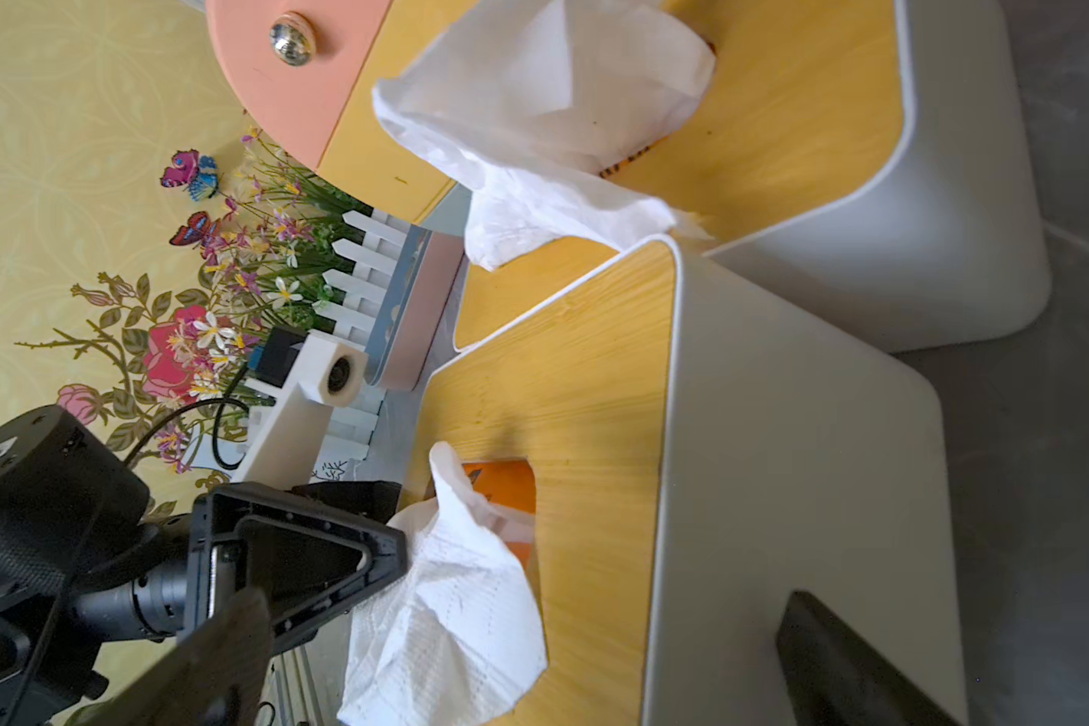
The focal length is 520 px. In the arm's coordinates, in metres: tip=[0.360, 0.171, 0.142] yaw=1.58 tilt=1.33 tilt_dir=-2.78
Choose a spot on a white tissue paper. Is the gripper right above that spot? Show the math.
White tissue paper: at (449, 657)
Going straight down, the gripper lands at: (601, 632)
Gap right in the picture ≈ -0.076 m
Gap up in the picture ≈ 0.005 m (measured parallel to the ground, though from here the point appears below the landing spot)
Picture right, in the arm's axes = (cos(yaw), sin(yaw)) = (cos(1.58), sin(1.58)) = (-0.009, 1.000)
Picture up, in the arm's axes = (-sin(yaw), cos(yaw)) = (-1.000, -0.009)
Move = gap right × picture right + gap up × picture up = -0.076 × (-0.009, 1.000) + 0.005 × (-1.000, -0.009) = (-0.004, -0.076) m
Target = tip + move = (0.360, 0.171) + (-0.004, -0.076) = (0.356, 0.095) m
Distance to move = √((-0.004)² + (-0.076)²) = 0.076 m
Lined up (within 0.02 m)? 0.076 ≥ 0.02, so no
